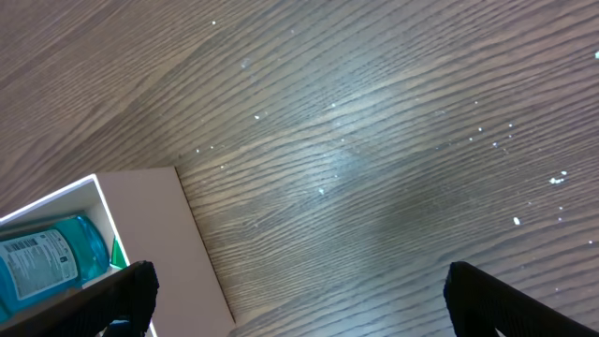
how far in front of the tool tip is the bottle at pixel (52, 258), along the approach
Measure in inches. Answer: 6.5in
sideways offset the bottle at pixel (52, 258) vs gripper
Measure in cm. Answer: 24.8cm to the left
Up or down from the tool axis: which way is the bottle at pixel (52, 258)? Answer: down
